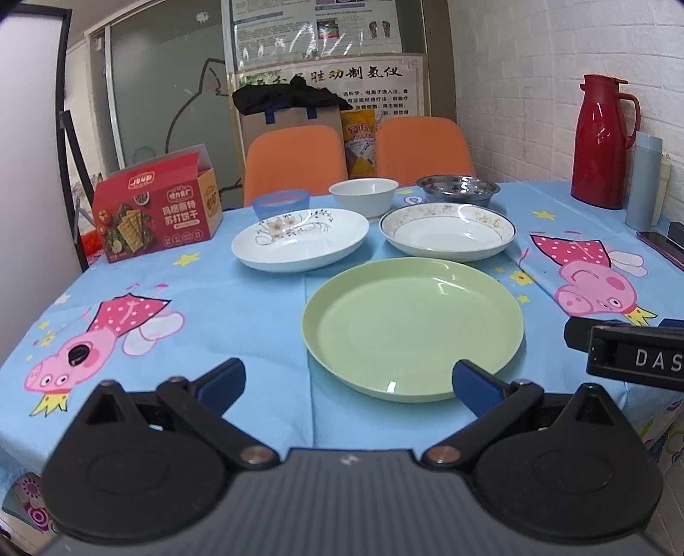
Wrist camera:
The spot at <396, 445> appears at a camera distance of 17 cm.
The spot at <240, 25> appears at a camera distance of 108 cm.
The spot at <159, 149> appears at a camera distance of 137 cm.
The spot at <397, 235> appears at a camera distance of 42 cm.
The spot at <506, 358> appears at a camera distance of 21 cm.
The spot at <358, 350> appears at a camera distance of 25 cm.
